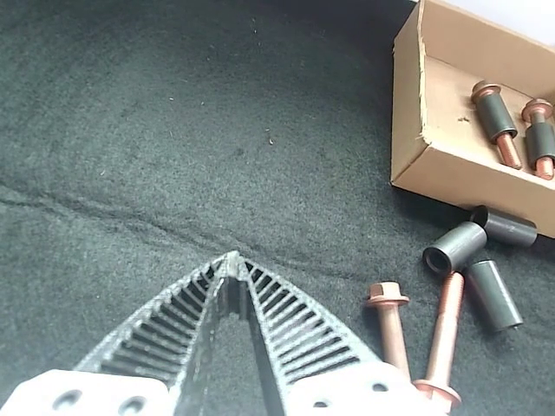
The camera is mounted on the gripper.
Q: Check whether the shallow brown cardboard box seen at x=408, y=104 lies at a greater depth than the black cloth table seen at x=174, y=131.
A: yes
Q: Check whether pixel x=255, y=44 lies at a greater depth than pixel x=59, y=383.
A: yes
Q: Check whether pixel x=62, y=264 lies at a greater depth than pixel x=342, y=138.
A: no
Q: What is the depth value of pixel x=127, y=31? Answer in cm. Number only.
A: 23.5
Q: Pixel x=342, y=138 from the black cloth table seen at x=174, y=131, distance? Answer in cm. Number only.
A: 10.1
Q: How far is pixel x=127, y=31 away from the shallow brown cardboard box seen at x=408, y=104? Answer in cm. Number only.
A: 17.5
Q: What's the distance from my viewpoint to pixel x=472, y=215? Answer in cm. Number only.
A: 23.5
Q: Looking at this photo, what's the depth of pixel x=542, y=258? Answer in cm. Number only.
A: 23.9
